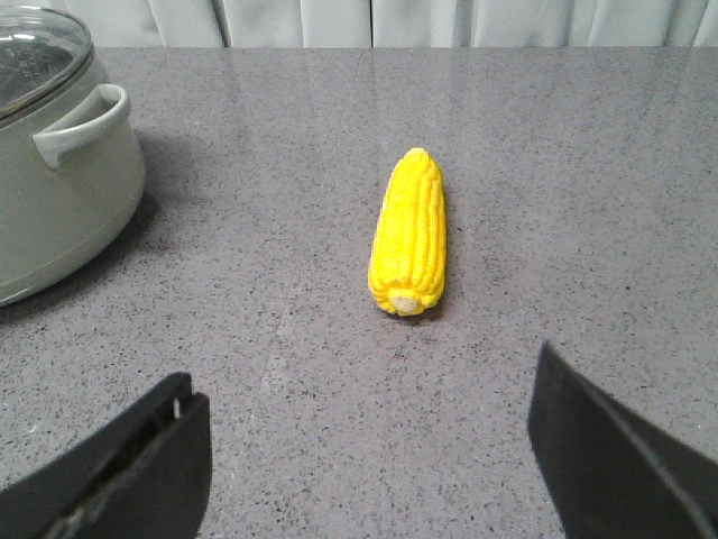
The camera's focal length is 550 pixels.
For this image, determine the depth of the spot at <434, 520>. Close to 11.0 inches.
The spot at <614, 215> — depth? About 17.6 inches from the camera.
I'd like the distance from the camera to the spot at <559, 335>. The spot at <559, 335> sits about 14.2 inches away.
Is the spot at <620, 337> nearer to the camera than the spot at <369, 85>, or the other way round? The spot at <620, 337> is closer to the camera.
